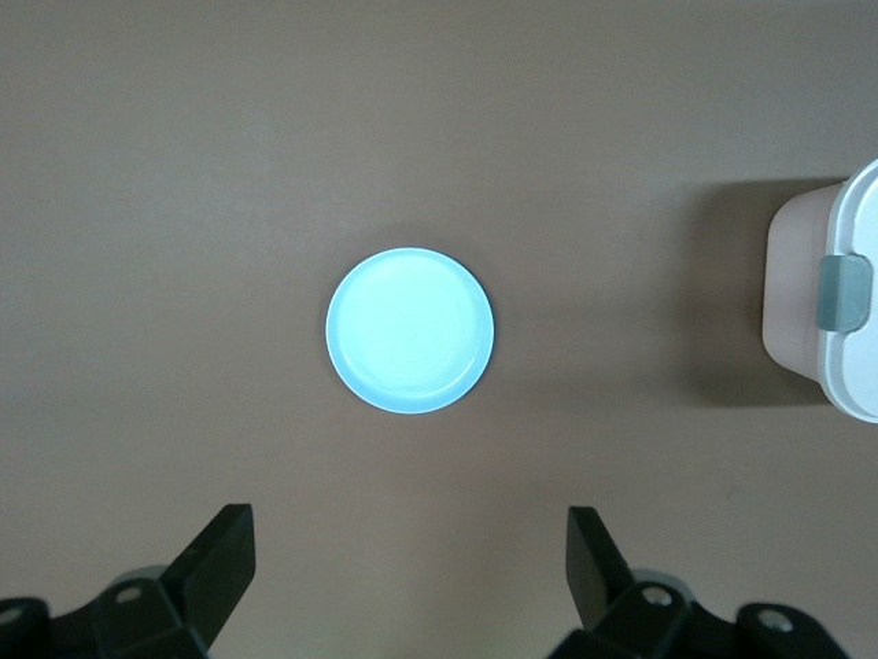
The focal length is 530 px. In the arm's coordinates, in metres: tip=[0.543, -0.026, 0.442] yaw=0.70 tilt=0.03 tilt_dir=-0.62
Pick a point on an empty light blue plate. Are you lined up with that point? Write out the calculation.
Empty light blue plate: pixel (410, 331)
Spot straight below the gripper: (431, 343)
Offset right in the image ≈ -0.022 m
Offset up in the image ≈ 0.014 m
Image right, in the arm's axes = (cos(yaw), sin(yaw)) = (cos(0.70), sin(0.70)) = (0.765, 0.644)
Image up, in the arm's axes = (-sin(yaw), cos(yaw)) = (-0.644, 0.765)
Move = offset right × image right + offset up × image up = -0.022 × (0.765, 0.644) + 0.014 × (-0.644, 0.765) = (-0.026, -0.003) m
Target = tip + move = (0.543, -0.026) + (-0.026, -0.003) = (0.517, -0.029) m
Length of the move = √((-0.026)² + (-0.003)²) = 0.026 m
Lined up (within 0.02 m)? 0.026 ≥ 0.02, so no
